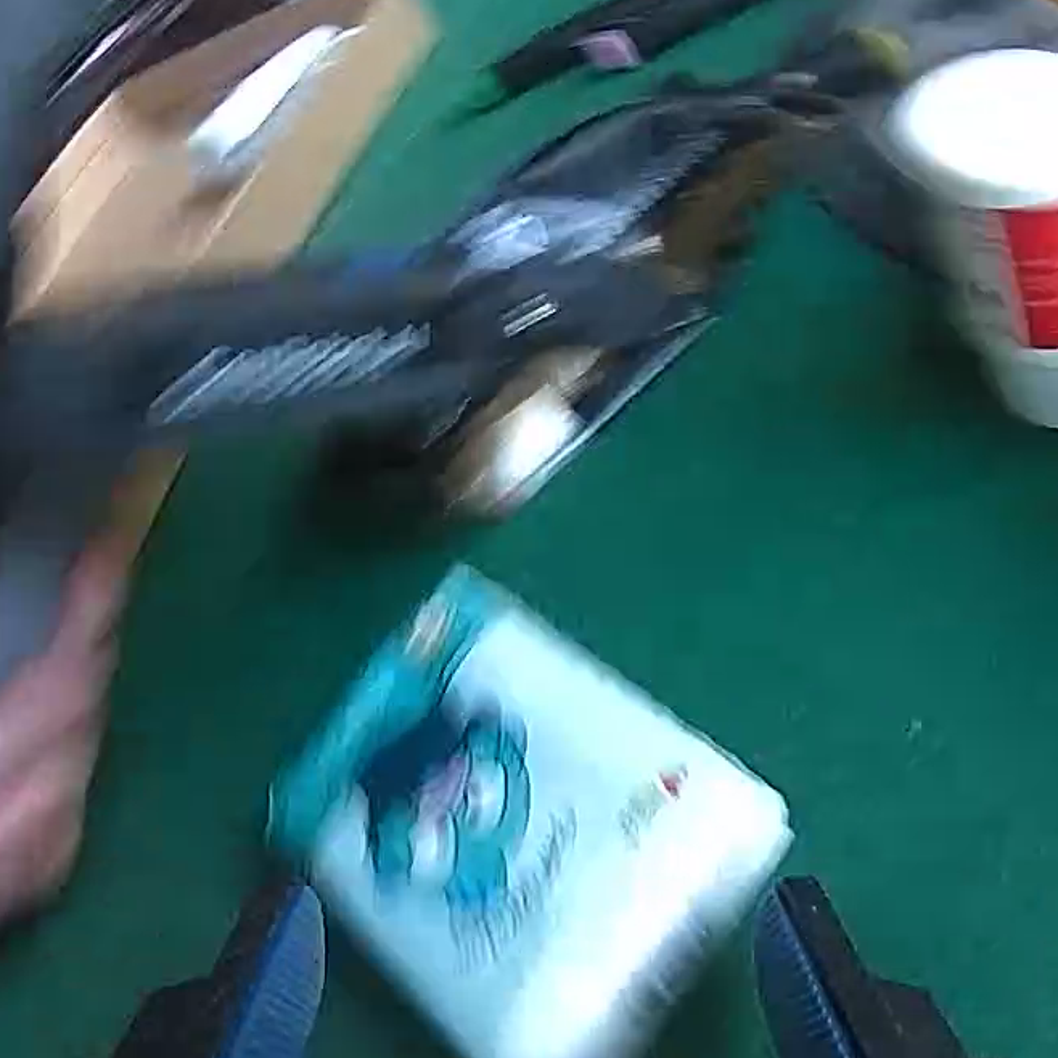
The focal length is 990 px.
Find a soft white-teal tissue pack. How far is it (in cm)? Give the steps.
Location: (531, 817)
Edge pixels: (398, 991), (640, 686)
Size in the image = √((640 − 398)² + (991 − 686)²) = 389 px
Real size ≈ 6.1 cm
Distance = focal length × real size / size in the image = 990 × 6.1 / 389 = 15.5 cm
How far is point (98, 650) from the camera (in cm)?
17.2
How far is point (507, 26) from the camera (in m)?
0.359
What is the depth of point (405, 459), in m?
0.210
